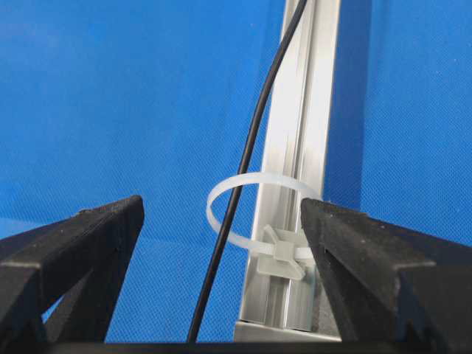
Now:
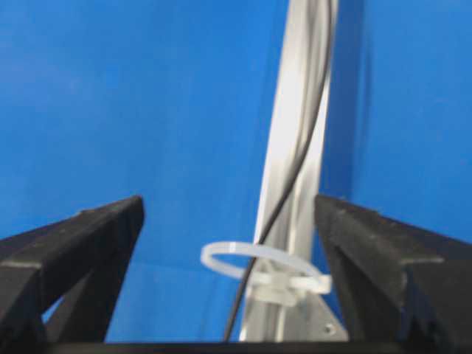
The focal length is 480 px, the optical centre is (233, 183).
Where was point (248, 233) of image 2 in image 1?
[247, 202]
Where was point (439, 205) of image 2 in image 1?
[459, 171]
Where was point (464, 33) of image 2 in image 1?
out of view
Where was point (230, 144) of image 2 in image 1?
[227, 105]
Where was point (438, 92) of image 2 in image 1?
[457, 49]
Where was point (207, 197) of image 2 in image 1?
[201, 163]
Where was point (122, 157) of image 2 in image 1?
[106, 120]
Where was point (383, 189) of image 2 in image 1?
[398, 155]
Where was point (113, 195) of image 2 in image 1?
[97, 161]
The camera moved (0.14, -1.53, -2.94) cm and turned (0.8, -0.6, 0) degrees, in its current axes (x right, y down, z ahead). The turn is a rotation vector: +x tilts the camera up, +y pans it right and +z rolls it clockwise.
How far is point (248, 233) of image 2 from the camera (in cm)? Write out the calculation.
Same point in image 1: (247, 202)
Lens distortion: small
With the camera's turn undone = (247, 202) rotated by (-0.8, 0.6, 0) degrees = (252, 209)
Parallax in y = 209 - 233 = -24 px
Pixels from centre = 209 - 183 = 26 px
Depth = (focal length * move down - pixels from centre * move ahead) / parallax = (480 * (-1.53) - 26 * (-2.94)) / (-24) = (-734.4 - (-76.44)) / (-24) = -657.96 / (-24) = 27.4 cm
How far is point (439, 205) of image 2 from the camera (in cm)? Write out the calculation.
Same point in image 1: (459, 171)
Lens distortion: small
With the camera's turn undone = (459, 171) rotated by (-0.8, 0.6, 0) degrees = (465, 178)
Parallax in y = 178 - 205 = -27 px
Pixels from centre = 178 - 183 = -5 px
Depth = (focal length * move down - pixels from centre * move ahead) / parallax = (480 * (-1.53) - (-5) * (-2.94)) / (-27) = (-734.4 - 14.7) / (-27) = -749.1 / (-27) = 27.7 cm
